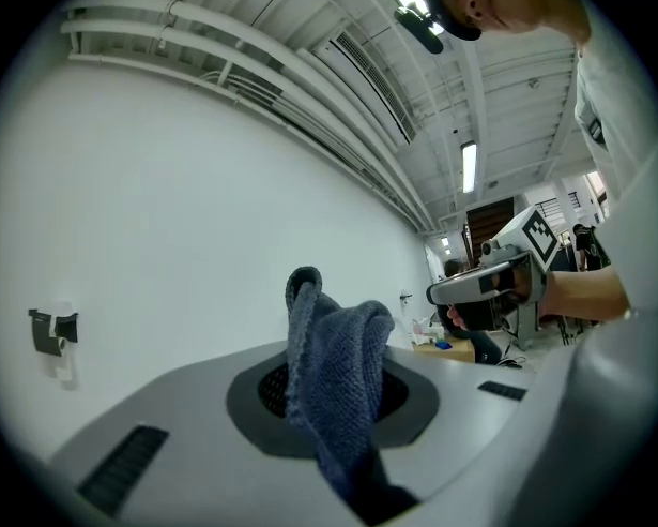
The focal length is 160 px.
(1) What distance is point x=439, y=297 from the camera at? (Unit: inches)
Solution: 7 in
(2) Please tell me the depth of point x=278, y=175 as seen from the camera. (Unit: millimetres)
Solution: 981 mm
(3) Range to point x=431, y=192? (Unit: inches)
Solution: 104 in
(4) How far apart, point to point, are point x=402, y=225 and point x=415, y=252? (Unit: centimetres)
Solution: 78 cm
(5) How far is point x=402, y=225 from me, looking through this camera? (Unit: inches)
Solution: 118 in
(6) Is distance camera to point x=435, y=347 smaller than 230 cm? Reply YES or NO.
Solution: YES
